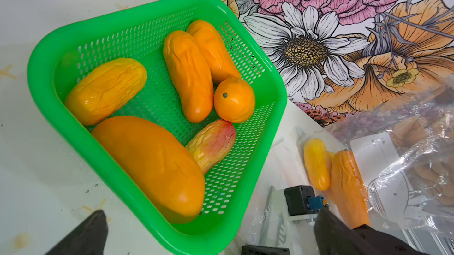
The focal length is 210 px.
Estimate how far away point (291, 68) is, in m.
0.581
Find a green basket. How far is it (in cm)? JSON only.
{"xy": [128, 33], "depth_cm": 28.3}
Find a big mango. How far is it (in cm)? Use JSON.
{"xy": [143, 147], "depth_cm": 24.0}
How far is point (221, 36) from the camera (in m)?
0.458
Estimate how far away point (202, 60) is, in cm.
36.8
